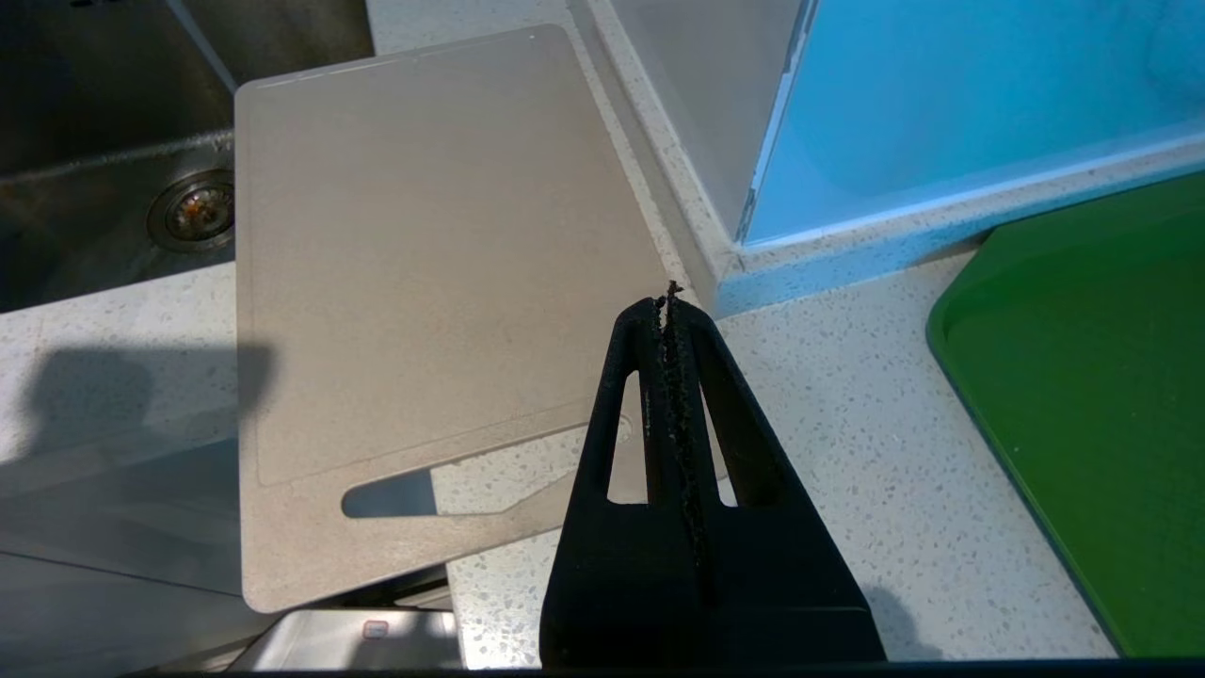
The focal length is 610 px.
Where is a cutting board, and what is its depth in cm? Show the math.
Position in the image: (449, 257)
Endpoints: (255, 347), (663, 269)
Apparent size = √((663 - 255)² + (347 - 269)²) = 415 px
True size ≈ 23.9 cm
Distance = focal length × true size / apparent size = 610 × 23.9 / 415 = 35.1 cm
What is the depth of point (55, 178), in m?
0.685
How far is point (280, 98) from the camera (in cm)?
43.3
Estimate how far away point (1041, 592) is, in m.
0.281
